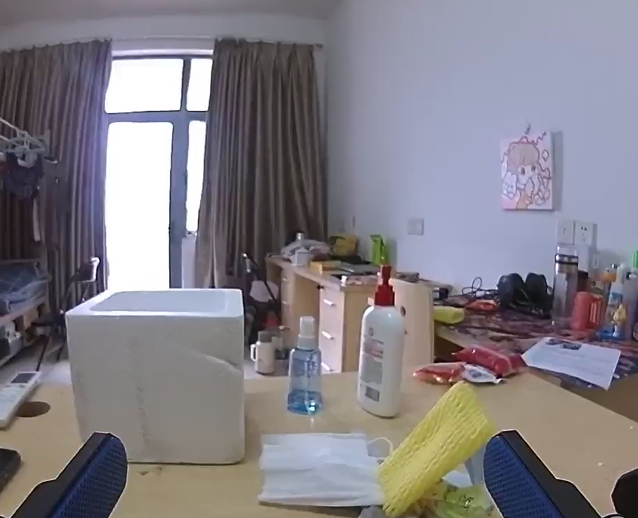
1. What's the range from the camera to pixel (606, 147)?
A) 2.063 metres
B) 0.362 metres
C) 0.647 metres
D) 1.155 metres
D)
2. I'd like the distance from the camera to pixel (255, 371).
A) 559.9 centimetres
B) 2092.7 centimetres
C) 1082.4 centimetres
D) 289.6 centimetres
D)
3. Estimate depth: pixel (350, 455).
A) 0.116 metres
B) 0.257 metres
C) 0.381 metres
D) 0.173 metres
C)
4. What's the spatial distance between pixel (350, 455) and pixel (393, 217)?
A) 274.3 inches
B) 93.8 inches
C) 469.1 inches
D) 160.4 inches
B)
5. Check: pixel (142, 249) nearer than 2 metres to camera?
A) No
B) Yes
A)
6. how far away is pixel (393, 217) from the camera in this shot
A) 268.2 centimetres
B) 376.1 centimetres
A)
